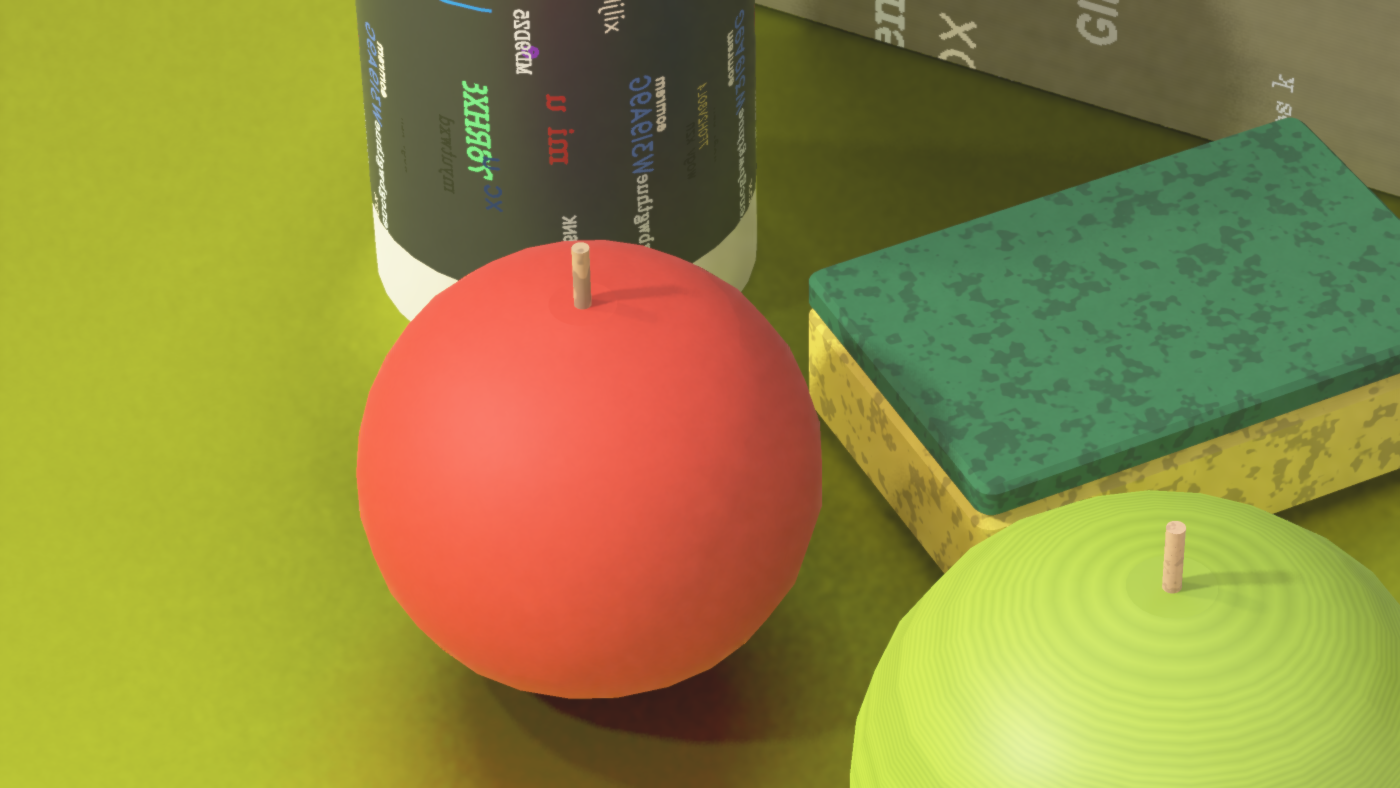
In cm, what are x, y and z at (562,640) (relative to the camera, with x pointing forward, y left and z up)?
(63.7, 1.9, -3.5)

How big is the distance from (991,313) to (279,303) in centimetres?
12.3

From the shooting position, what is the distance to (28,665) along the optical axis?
67.8 centimetres

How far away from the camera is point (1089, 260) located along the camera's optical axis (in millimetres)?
703

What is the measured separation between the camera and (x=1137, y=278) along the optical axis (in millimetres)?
699

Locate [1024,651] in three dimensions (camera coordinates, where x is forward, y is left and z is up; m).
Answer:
(0.573, -0.041, -0.033)

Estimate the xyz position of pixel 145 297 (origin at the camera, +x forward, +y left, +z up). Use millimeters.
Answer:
(743, 91, 16)

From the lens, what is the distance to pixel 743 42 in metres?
0.71

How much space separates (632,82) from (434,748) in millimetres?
108

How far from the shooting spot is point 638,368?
0.63m

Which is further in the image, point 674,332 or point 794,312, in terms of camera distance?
point 794,312

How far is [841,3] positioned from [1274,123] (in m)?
0.10

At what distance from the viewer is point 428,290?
728 mm

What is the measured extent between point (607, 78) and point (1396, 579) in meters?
0.14

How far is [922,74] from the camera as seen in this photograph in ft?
2.58

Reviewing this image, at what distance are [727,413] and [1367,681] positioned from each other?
10.8cm

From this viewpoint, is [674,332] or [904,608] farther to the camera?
[904,608]

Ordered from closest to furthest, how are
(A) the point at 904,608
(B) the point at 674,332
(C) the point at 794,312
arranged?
(B) the point at 674,332
(A) the point at 904,608
(C) the point at 794,312

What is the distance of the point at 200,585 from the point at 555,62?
9.6 centimetres

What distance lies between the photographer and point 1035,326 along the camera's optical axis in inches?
27.21

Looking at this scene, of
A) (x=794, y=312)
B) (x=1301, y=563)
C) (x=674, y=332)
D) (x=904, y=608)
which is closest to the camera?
(x=1301, y=563)

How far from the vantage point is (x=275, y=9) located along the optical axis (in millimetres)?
804

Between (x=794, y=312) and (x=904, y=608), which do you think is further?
(x=794, y=312)
